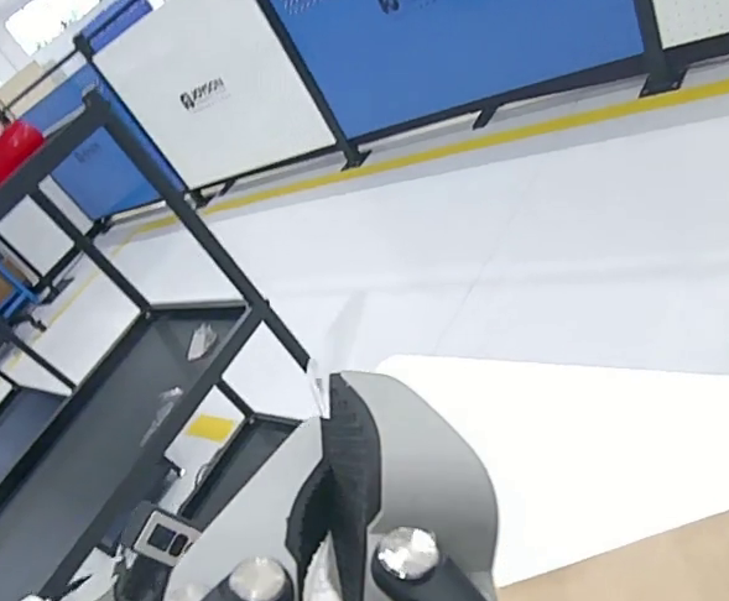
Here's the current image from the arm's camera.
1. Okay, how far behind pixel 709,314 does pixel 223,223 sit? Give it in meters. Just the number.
1.89
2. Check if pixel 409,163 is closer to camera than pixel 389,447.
nope
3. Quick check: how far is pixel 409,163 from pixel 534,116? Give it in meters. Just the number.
0.53
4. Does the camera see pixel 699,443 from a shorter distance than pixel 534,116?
yep
